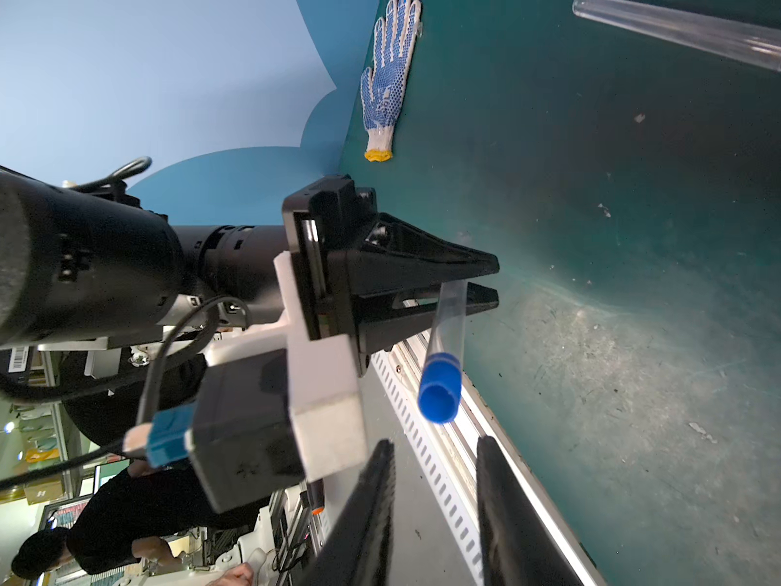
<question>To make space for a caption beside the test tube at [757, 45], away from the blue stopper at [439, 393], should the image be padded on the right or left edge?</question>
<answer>right</answer>
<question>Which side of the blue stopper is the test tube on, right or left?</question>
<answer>right</answer>
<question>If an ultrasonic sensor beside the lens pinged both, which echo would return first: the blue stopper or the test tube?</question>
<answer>the blue stopper</answer>
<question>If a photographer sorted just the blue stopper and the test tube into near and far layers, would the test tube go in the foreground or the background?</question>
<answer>the background</answer>
